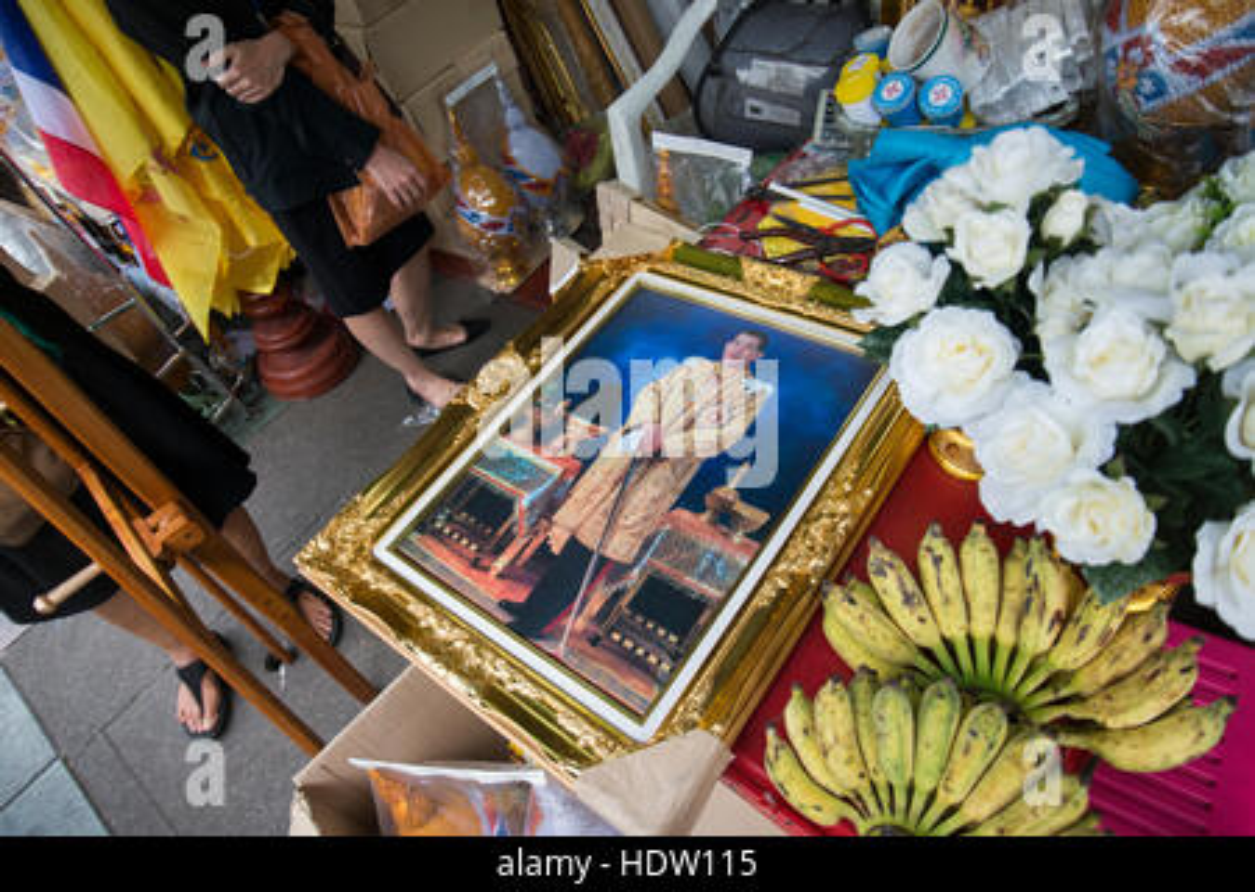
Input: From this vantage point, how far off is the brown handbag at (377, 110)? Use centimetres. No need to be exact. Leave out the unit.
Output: 104
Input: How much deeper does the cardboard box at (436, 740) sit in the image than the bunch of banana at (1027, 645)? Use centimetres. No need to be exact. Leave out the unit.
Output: 25
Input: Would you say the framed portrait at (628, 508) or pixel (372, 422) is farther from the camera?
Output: pixel (372, 422)
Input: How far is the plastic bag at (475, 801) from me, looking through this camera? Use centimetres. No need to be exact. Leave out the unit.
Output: 69
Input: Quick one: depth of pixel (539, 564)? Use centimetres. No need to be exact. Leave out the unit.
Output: 66
